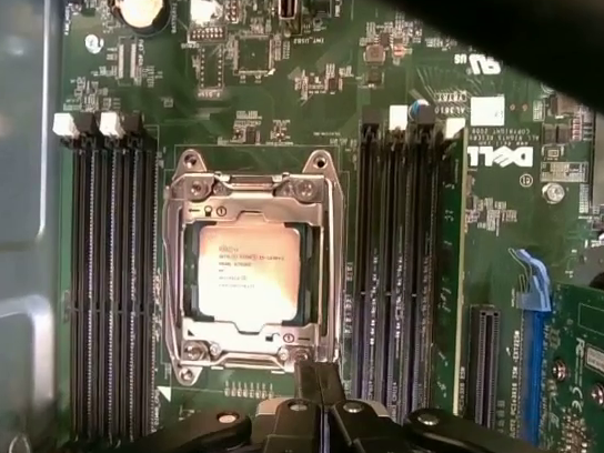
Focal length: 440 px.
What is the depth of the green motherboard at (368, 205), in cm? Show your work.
Physical size ≈ 22.1 cm
Edge pixels: (63, 204), (591, 206)
Apparent size = √((591 - 63)² + (206 - 204)²) = 528 px
Distance = focal length × physical size / apparent size = 440 × 22.1 / 528 = 18.4 cm
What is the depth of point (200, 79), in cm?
18.8
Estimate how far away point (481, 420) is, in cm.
17.6
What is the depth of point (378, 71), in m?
0.179
